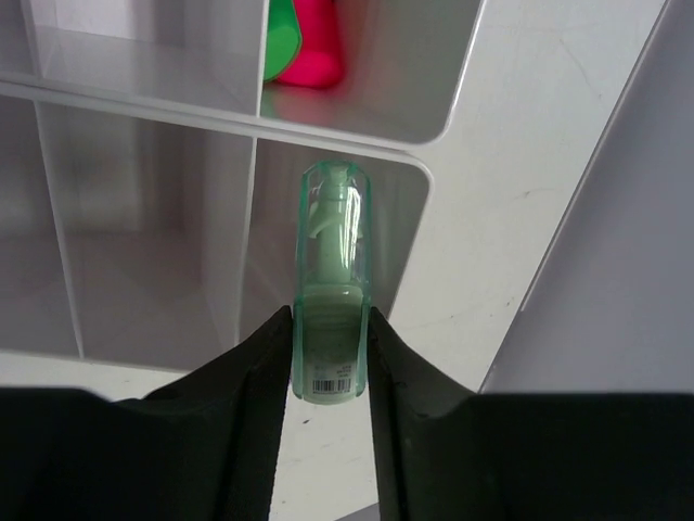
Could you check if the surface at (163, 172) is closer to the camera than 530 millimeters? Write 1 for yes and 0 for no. 1
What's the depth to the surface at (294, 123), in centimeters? 11.5 centimeters
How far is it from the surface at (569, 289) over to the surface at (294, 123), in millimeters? 425 millimeters
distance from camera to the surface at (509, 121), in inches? 12.3 inches
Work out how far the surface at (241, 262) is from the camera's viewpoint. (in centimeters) 13.8 centimeters
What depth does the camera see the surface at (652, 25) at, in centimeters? 32.7 centimeters
